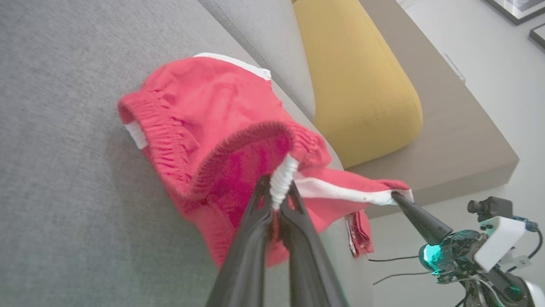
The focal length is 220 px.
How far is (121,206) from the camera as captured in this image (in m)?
0.139

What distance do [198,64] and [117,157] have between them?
10.1cm

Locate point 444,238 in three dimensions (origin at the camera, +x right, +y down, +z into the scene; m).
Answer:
(0.227, 0.112, 0.275)

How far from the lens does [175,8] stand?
282 millimetres

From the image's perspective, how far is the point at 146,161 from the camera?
0.164 meters

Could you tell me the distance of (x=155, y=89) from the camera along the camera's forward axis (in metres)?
0.156

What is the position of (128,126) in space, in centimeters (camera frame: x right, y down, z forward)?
(-9.5, -1.8, 14.5)

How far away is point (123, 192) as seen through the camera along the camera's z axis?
5.65 inches

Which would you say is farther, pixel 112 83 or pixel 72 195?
pixel 112 83

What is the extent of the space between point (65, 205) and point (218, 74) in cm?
15.6

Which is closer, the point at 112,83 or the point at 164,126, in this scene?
the point at 164,126

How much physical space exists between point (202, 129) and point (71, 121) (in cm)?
8.0

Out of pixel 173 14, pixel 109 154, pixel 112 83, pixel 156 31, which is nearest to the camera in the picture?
pixel 109 154

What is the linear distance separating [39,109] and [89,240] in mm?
80

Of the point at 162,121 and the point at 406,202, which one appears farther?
the point at 406,202

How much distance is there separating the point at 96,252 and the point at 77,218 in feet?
0.074

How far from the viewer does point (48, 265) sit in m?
0.102

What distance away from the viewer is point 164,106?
5.99 inches

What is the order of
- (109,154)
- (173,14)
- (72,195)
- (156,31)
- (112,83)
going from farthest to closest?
(173,14) → (156,31) → (112,83) → (109,154) → (72,195)

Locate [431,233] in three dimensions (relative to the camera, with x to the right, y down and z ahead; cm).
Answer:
(21.4, 10.7, 28.2)

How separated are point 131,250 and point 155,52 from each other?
181mm

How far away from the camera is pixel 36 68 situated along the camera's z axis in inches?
4.98

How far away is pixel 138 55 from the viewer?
0.196 m
